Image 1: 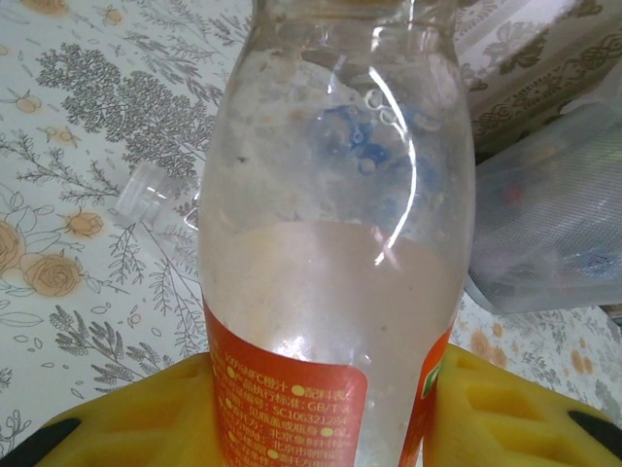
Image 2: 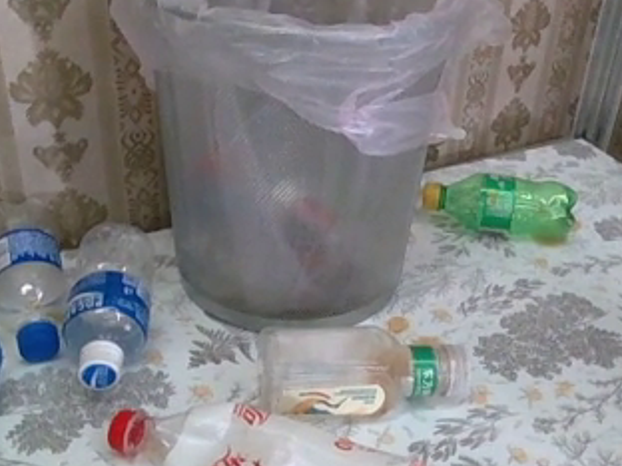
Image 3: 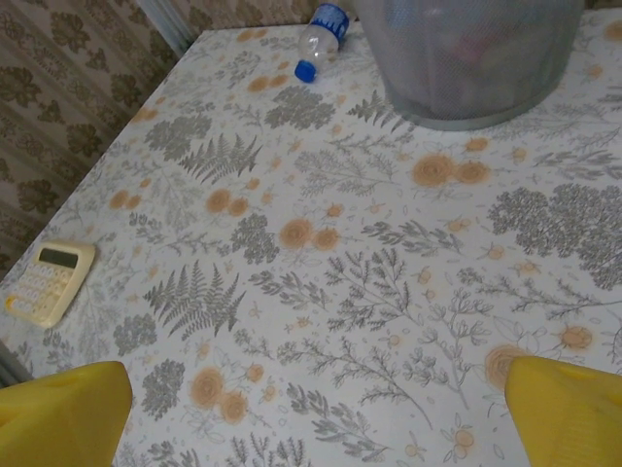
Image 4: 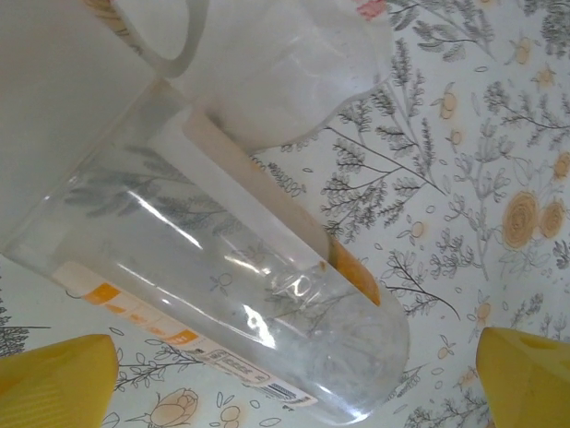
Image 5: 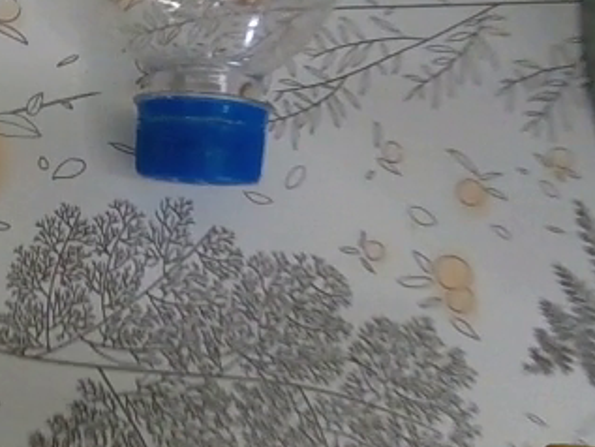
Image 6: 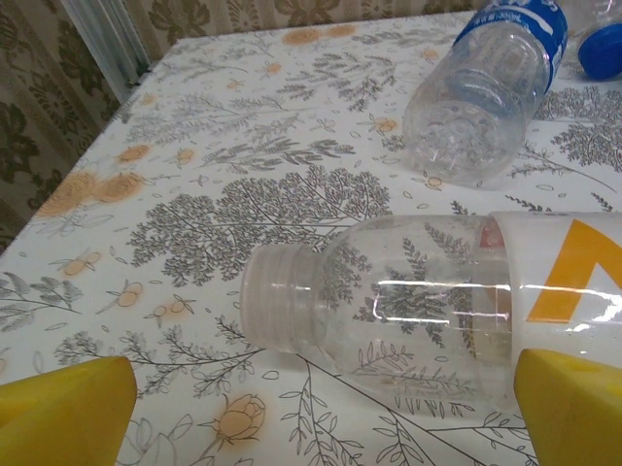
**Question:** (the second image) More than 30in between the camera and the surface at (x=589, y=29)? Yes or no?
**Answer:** Yes

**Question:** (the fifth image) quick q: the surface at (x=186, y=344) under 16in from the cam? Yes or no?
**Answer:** Yes

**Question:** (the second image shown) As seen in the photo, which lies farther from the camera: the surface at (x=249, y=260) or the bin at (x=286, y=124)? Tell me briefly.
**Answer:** The surface at (x=249, y=260) is further.

